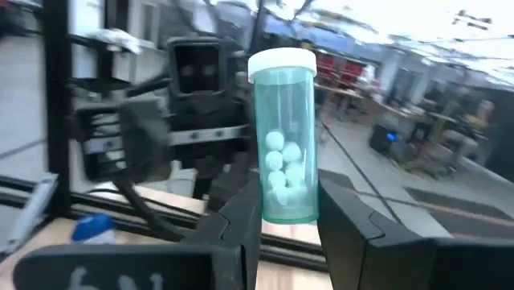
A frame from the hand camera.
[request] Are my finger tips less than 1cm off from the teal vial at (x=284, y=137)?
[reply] no
